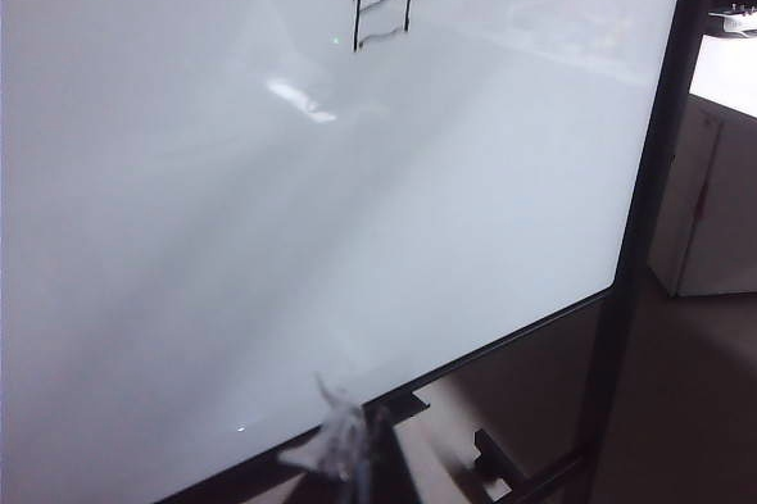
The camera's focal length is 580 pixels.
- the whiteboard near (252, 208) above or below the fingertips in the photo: above
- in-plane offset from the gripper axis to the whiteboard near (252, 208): 0.12 metres to the left and 0.13 metres down
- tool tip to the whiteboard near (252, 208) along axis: 0.30 metres
